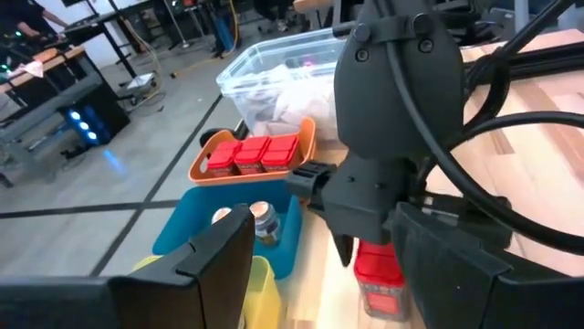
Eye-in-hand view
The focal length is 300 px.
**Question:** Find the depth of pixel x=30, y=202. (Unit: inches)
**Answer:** By my estimate, pixel x=30, y=202 is 115.2 inches from the camera.

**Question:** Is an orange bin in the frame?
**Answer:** Yes

